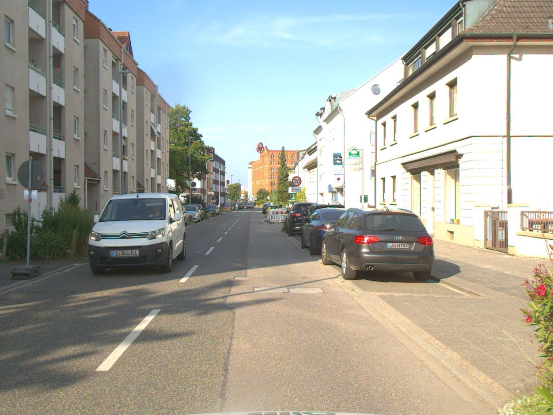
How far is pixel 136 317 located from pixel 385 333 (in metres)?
3.26

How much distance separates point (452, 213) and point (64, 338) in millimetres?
19423

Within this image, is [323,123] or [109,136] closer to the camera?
[109,136]

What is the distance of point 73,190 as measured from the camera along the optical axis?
1265 inches

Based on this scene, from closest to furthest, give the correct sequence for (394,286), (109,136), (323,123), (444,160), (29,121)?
(394,286) → (444,160) → (29,121) → (109,136) → (323,123)

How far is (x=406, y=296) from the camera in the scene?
9.25m

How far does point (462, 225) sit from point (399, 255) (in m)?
11.1

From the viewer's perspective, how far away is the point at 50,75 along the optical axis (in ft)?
93.1

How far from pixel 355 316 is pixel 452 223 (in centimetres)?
1530

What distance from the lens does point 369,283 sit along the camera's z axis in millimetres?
10763

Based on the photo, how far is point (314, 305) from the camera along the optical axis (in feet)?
27.7

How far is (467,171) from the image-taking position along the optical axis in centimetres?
2033

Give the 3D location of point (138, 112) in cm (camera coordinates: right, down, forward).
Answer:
(-1332, -877, 5363)

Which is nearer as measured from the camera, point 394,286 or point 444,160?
point 394,286

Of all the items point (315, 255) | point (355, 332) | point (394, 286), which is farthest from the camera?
point (315, 255)

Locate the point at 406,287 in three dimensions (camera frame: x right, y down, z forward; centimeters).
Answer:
(240, 140, 1037)

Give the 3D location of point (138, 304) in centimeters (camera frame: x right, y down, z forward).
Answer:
(-211, 141, 847)

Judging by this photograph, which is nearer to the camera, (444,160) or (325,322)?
(325,322)

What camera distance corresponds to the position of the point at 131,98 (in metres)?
48.4

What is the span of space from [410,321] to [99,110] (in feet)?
113

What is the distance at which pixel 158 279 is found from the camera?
1149cm

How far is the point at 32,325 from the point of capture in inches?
278

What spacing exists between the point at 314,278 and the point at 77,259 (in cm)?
741
